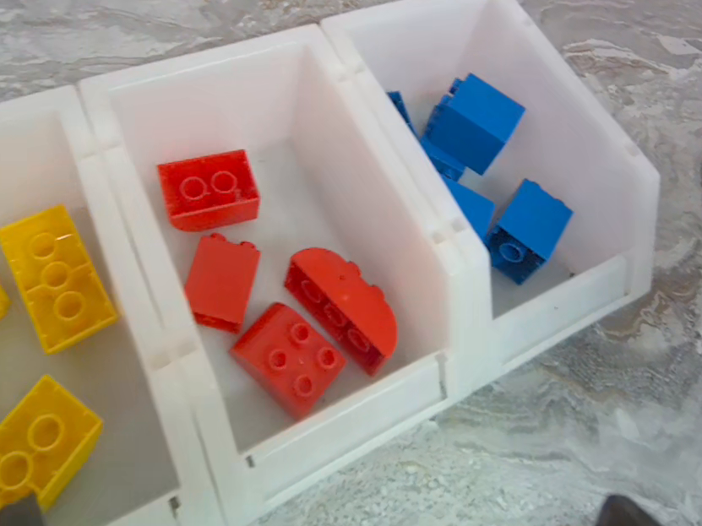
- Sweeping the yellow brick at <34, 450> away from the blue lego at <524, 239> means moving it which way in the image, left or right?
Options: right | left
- left
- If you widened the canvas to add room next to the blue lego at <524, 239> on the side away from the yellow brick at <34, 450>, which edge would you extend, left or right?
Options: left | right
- right
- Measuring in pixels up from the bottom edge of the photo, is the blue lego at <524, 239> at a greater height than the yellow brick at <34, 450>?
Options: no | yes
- yes
